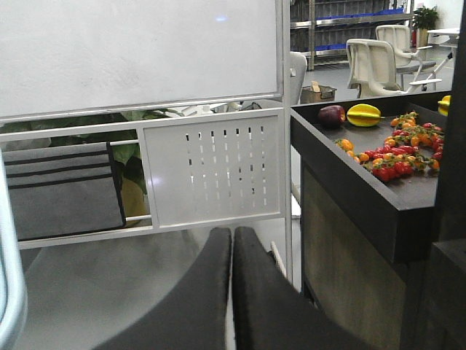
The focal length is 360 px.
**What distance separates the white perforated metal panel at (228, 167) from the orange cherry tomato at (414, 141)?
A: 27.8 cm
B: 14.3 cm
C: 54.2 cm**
C

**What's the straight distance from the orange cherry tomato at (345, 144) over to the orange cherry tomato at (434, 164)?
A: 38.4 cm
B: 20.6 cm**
B

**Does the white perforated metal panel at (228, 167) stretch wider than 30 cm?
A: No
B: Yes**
B

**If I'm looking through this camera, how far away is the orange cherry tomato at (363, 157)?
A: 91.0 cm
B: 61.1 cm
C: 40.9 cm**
A

